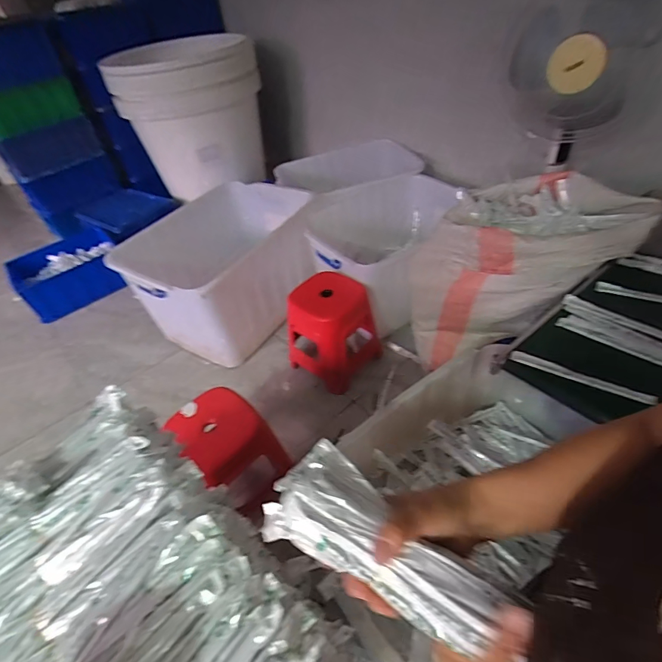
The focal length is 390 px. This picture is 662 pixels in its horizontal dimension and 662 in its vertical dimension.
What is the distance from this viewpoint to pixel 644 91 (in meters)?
1.10

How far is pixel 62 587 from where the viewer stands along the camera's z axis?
1.465 ft

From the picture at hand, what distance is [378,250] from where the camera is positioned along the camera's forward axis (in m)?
1.90

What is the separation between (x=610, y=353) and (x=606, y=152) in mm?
724

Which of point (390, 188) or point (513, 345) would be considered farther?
point (390, 188)

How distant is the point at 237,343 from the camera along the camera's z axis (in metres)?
1.57

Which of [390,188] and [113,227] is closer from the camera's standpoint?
[390,188]

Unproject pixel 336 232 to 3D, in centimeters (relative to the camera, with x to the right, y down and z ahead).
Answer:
(2.5, -43.3, 172.7)

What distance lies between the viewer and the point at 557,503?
0.32m

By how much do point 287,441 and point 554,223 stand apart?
1.04m

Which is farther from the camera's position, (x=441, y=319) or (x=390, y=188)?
(x=390, y=188)

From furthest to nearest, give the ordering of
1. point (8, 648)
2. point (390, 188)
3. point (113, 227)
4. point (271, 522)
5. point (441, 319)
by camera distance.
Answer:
1. point (113, 227)
2. point (390, 188)
3. point (441, 319)
4. point (8, 648)
5. point (271, 522)

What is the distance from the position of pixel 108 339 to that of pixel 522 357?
171.2cm

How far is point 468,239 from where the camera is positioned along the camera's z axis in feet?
3.47

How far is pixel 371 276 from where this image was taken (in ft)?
4.61

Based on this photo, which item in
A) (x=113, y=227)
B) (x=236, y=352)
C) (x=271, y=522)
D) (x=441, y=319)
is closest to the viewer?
(x=271, y=522)

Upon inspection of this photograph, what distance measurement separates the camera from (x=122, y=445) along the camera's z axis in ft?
1.82

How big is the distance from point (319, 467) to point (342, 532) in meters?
0.05

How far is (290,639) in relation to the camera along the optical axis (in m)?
0.39

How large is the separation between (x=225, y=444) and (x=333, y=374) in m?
0.52

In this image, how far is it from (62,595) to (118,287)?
1.83 m

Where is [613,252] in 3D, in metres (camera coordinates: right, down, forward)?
(0.688, -0.191, 0.958)

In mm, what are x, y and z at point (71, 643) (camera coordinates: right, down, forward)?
(-260, 314, 395)
